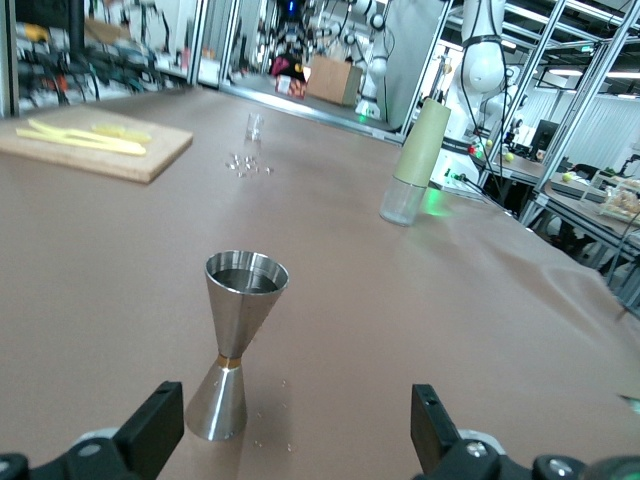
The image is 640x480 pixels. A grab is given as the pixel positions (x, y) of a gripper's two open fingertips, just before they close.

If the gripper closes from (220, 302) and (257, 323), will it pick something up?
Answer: No

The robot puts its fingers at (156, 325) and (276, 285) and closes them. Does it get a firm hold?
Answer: Yes

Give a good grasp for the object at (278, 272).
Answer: [[179, 301], [294, 324]]

